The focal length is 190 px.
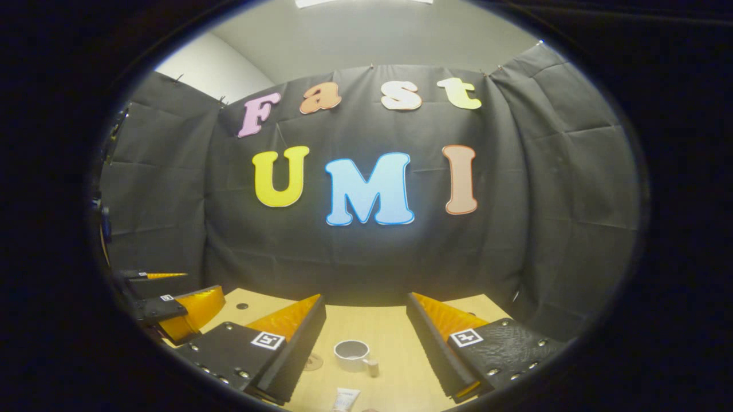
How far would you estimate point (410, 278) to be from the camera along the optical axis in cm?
65.8

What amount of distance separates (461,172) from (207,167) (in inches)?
52.33

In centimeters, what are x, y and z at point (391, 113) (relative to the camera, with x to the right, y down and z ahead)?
(12.1, -50.9, 63.9)

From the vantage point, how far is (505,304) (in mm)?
597

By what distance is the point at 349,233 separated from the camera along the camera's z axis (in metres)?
0.683

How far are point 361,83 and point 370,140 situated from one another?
15.30 inches

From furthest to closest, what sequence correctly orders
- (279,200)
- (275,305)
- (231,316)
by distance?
(279,200) > (275,305) > (231,316)

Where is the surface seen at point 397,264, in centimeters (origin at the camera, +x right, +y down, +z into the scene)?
(12.8, 16.5, 65.7)

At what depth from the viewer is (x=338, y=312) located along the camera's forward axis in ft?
1.974

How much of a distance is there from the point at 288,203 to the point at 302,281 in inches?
14.57

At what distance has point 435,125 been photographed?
0.612 meters

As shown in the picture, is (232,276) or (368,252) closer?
(368,252)

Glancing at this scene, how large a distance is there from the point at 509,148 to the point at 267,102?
124.1cm

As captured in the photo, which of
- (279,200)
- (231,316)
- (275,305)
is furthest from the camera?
(279,200)

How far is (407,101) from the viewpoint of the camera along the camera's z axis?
24.85 inches

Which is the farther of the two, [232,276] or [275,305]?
[232,276]

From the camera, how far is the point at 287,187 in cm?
72.2

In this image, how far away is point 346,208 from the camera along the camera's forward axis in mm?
680

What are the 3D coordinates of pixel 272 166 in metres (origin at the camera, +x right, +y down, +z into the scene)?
(-0.394, -0.288, 0.733)

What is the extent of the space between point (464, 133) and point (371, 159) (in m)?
0.405

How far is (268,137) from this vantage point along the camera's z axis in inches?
28.70

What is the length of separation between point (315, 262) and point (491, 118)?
1055 millimetres
